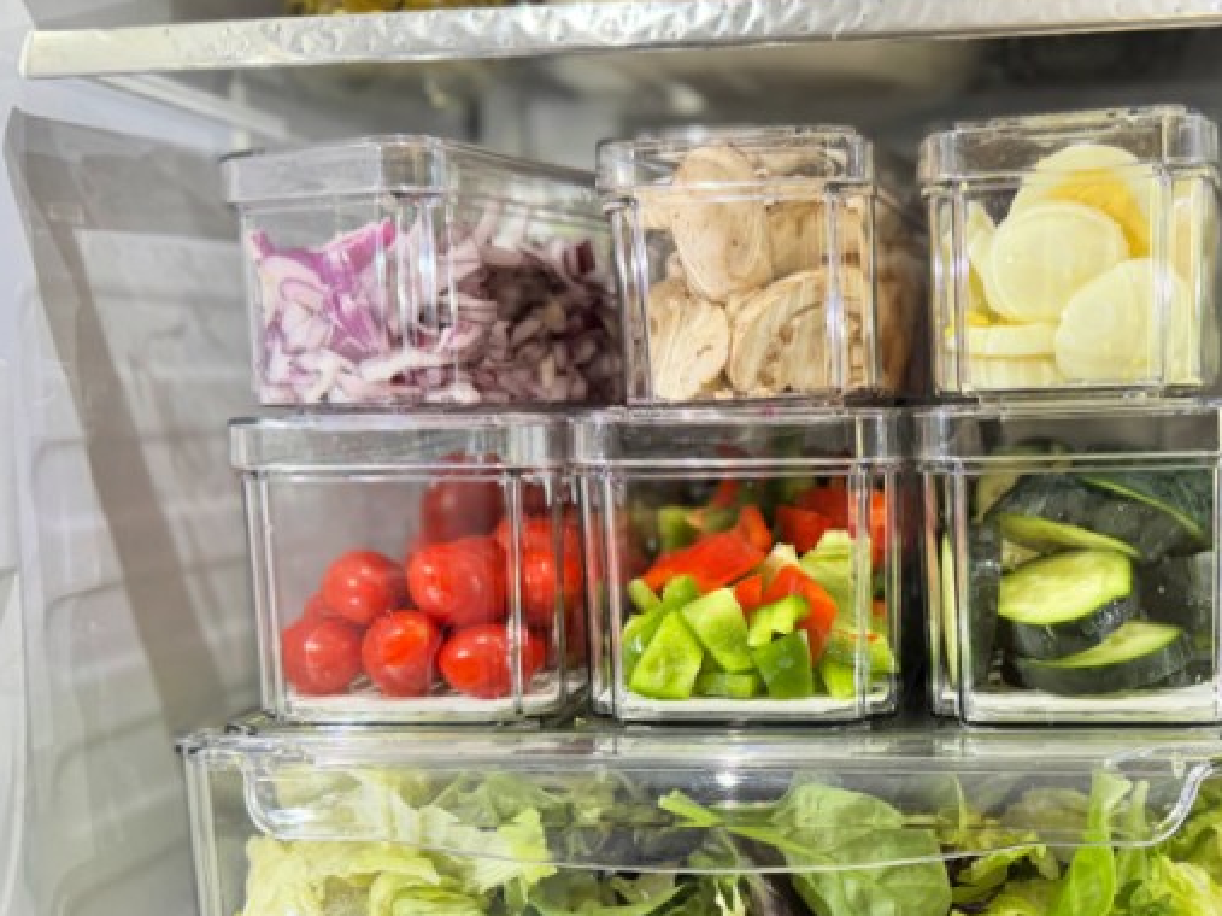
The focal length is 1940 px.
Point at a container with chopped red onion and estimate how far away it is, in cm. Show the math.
Location: (425, 278)
Edge pixels: (247, 244), (613, 312)
Span in pixels = sqrt((613 - 247)^2 + (312 - 244)^2) = 372 px
Physical span: about 11.5 cm
Depth = focal length * physical span / span in pixels = 1940 * 11.5 / 372 = 60.0 cm
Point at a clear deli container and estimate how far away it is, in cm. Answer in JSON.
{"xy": [753, 914], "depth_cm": 57.7}
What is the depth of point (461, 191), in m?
0.600
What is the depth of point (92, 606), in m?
0.622
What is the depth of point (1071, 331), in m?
0.564
